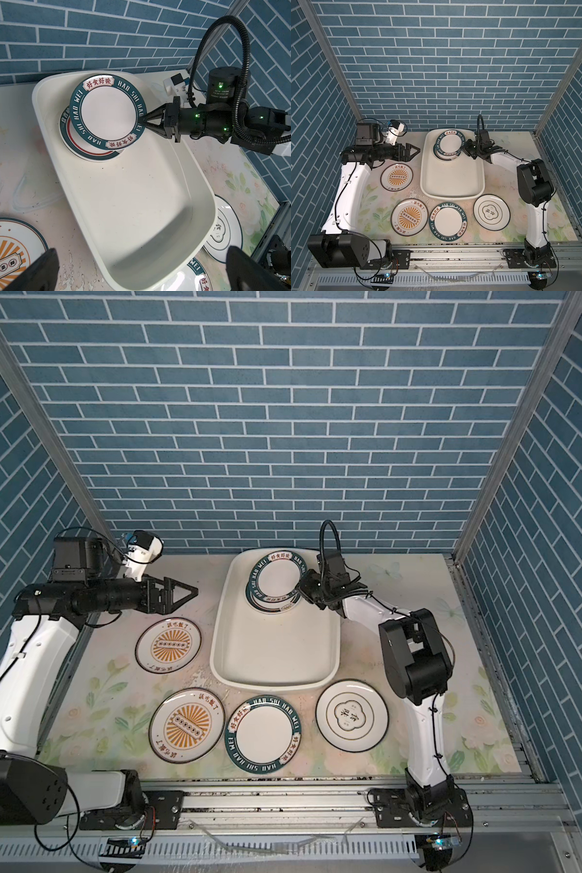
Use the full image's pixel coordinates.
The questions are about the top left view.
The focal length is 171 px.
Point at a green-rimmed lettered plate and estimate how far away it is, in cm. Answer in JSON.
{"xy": [109, 115], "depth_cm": 40.3}
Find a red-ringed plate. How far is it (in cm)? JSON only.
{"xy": [88, 151], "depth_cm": 42.0}
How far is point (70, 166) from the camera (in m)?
0.400
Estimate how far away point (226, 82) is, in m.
0.290
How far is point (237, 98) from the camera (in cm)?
29.1
